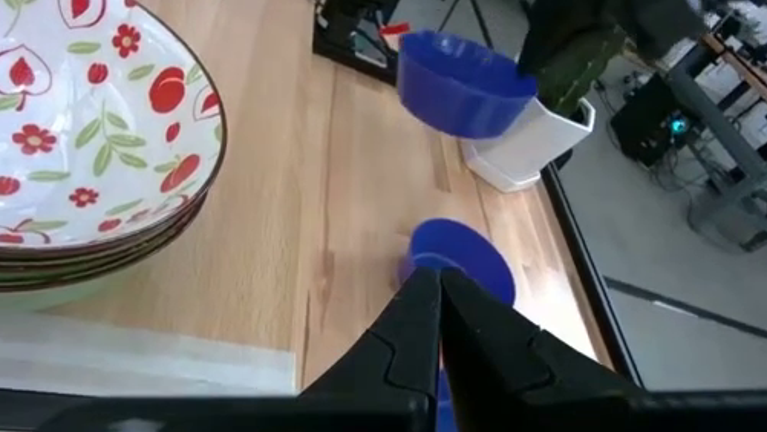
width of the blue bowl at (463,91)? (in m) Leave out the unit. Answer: 0.103
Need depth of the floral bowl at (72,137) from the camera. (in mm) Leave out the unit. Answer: 194
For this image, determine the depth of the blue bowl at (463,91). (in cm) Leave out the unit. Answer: 37.4
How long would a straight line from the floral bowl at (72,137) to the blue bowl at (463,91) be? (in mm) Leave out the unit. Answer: 258
